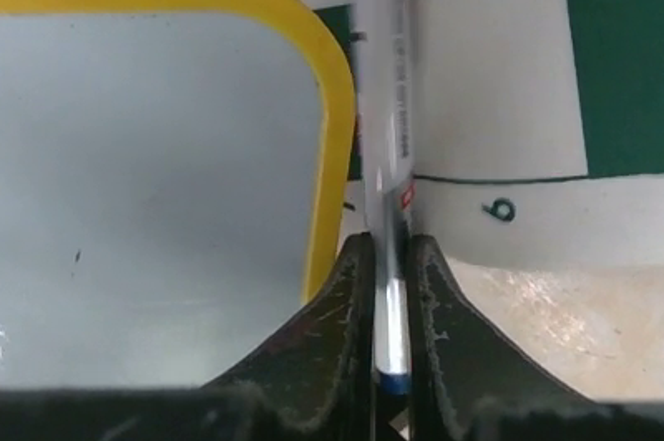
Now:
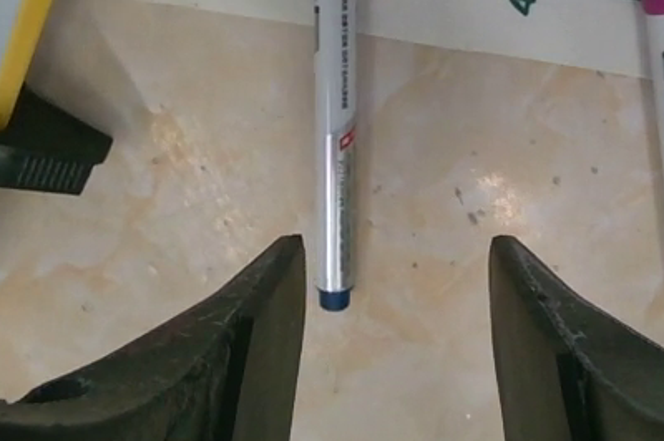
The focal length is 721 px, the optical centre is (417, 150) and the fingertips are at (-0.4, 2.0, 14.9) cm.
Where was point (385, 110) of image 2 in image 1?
out of view
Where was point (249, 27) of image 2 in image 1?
[545, 275]
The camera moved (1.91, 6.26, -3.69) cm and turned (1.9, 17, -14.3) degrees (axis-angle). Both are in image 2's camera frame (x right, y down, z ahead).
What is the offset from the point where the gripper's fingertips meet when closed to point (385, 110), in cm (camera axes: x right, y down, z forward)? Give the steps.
Match in image 1: out of view, so can't triangulate
Estimated depth ≈ 18.8 cm
Right of the camera = (x - centre x) * depth / focal length = (385 - 417) * 18.8 / 721 = -0.8 cm
Down from the camera = (y - centre y) * depth / focal length = (110 - 150) * 18.8 / 721 = -1.0 cm
Offset = (right, down, depth) - fingertips = (-0.8, -1.0, 18.8) - (-0.4, 2.0, 14.9) = (-0.4, -3.0, 3.9) cm
Between the fingers? no
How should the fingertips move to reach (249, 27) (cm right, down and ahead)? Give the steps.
Match in image 1: (545, 275)
Lens distortion: small
Corrected for the turn = (545, 275) rotated by (-1.9, -17, 14.3) degrees = (294, 301)
Shift in y = 301 - 27 = 274 px
Pixels from centre = 301 - 150 = 151 px
Depth = (focal length * move down - pixels from centre * move ahead) / shift = (721 * 6.26 - 151 * (-3.69)) / 274 = (4513.46 - (-557.19)) / 274 = 5070.65 / 274 = 18.5 cm
Right of the camera = (x - centre x) * depth / focal length = (249 - 417) * 18.5 / 721 = -4.3 cm
Down from the camera = (y - centre y) * depth / focal length = (27 - 150) * 18.5 / 721 = -3.2 cm
Offset = (right, down, depth) - fingertips = (-4.3, -3.2, 18.5) - (-0.4, 2.0, 14.9) = (-3.9, -5.2, 3.6) cm
Between the fingers? no
